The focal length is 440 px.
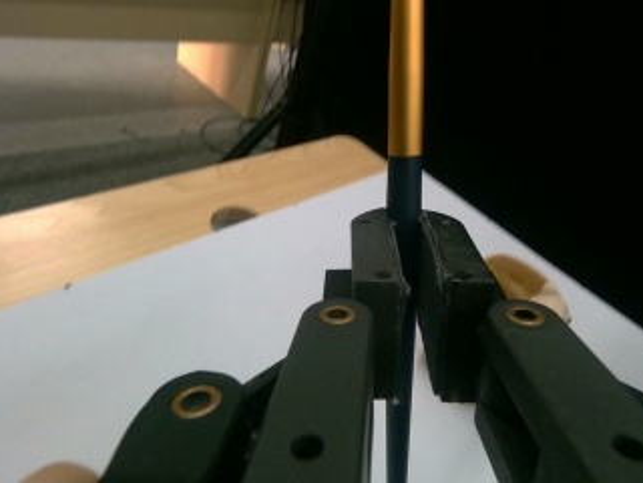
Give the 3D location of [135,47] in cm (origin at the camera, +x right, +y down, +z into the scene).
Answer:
(-90.5, -95.2, 221.5)

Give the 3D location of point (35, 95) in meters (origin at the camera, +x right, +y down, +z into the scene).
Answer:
(-1.048, -0.536, 1.691)

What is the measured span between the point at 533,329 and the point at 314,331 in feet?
0.12

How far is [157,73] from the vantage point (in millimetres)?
2076

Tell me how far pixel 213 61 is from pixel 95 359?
6.414 ft

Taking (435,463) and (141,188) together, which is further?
(141,188)

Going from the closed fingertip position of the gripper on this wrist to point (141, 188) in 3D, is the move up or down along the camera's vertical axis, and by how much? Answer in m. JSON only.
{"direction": "up", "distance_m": 0.056}

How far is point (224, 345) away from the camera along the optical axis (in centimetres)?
28.9

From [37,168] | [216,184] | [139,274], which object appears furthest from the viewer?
[37,168]

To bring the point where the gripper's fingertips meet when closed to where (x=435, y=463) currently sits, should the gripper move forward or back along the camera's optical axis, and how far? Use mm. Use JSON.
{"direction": "forward", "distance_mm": 150}

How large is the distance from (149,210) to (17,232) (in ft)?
0.31

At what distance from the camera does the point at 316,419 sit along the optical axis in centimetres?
5.3

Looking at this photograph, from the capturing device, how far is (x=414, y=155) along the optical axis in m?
0.10

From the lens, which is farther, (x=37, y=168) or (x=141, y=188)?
(x=37, y=168)

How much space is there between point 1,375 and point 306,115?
1394 mm

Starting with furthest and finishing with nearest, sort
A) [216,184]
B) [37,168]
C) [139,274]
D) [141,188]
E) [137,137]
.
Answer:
[137,137]
[37,168]
[216,184]
[141,188]
[139,274]

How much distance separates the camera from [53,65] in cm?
188.1

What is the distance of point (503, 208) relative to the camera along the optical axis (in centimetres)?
111.1

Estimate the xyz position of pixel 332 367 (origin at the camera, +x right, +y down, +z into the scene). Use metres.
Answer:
(0.002, 0.018, 0.062)

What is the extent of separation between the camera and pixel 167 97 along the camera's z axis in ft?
6.36

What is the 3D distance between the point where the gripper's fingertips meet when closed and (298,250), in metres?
0.27

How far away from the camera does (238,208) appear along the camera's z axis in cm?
42.7

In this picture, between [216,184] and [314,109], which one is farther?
[314,109]

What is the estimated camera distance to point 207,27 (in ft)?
5.19

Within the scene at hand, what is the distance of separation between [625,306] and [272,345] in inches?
38.95

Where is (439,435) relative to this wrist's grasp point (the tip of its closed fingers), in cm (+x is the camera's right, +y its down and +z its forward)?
(5.7, 11.9, 16.5)

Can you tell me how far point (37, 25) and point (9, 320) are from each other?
127.9cm
